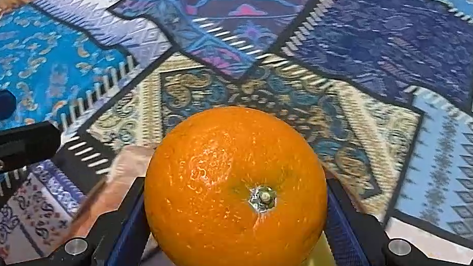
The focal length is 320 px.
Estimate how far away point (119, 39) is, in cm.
28.8
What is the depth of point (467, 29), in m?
0.300
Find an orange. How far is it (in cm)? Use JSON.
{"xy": [234, 183], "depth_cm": 9.7}
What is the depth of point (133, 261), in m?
0.087
